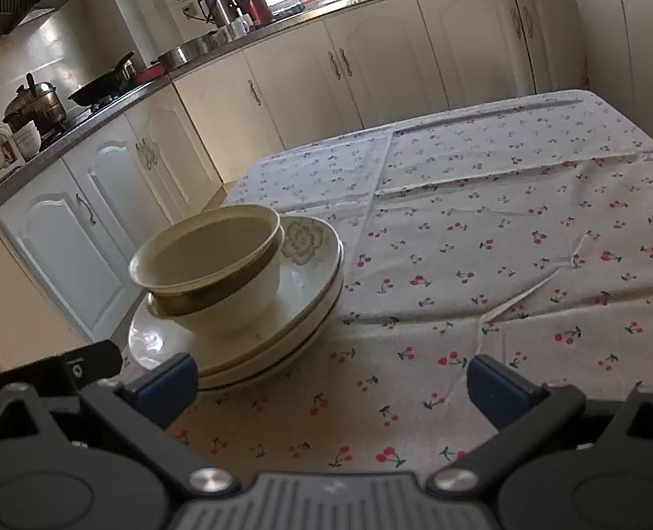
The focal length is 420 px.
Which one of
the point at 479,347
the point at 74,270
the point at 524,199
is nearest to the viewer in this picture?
the point at 479,347

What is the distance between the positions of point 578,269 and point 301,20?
5.105 ft

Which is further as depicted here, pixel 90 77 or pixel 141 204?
pixel 90 77

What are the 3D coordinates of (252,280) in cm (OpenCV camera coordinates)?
(-4.3, 0.9, 24.0)

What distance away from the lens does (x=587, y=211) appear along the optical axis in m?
0.282

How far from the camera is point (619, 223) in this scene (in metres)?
0.258

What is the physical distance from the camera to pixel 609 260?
237 millimetres

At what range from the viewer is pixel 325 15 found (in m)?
1.410

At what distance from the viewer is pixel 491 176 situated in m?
0.367

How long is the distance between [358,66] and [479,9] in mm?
531

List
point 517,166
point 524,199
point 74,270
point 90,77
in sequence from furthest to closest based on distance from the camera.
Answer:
point 90,77, point 74,270, point 517,166, point 524,199

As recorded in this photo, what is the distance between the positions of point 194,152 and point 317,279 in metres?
1.741

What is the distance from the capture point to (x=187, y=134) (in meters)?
1.779

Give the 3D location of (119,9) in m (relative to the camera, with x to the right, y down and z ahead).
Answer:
(-1.064, -1.298, 1.659)

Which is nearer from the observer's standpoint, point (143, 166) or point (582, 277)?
point (582, 277)

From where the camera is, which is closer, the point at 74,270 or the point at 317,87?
the point at 74,270

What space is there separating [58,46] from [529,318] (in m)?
2.320

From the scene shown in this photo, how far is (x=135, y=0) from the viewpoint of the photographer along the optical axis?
1.757 meters

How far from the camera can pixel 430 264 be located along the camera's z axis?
304 millimetres

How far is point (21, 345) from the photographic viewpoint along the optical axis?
2.548 ft

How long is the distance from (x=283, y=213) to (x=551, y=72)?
1437 millimetres

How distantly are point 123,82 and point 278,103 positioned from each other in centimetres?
73.1

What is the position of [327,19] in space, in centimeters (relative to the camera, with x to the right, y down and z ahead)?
(0.1, -94.3, 141.7)
